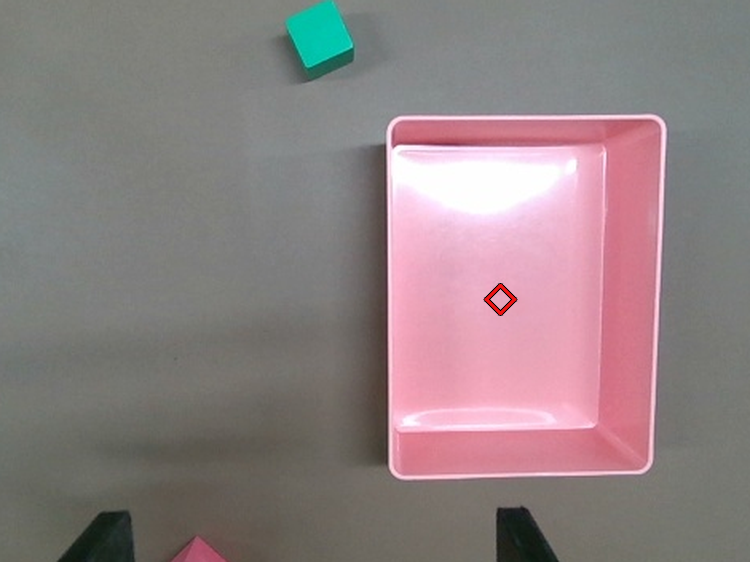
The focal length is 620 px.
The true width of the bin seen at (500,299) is 25 cm.
